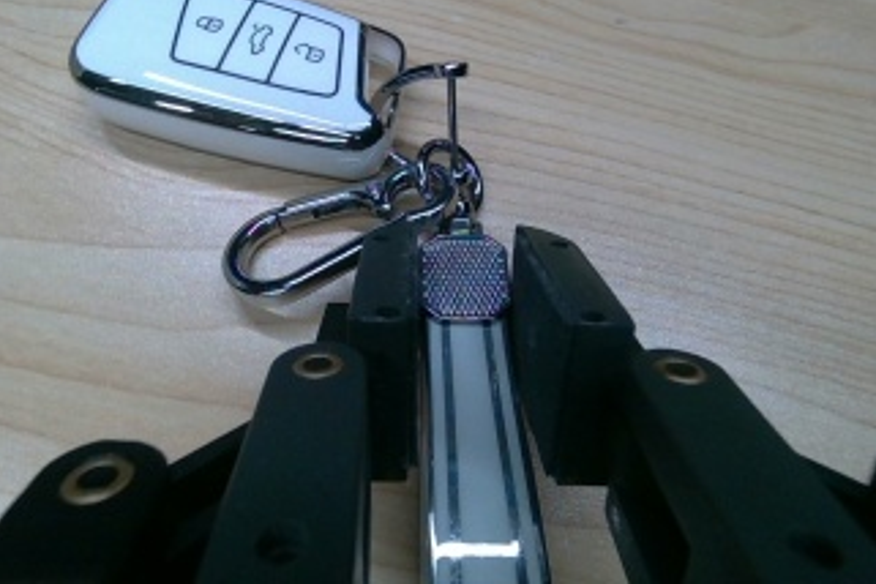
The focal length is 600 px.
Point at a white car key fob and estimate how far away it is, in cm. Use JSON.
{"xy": [219, 64], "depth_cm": 11.6}
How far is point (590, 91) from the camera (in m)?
0.139
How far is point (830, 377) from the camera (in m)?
0.113
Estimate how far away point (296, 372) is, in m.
0.070
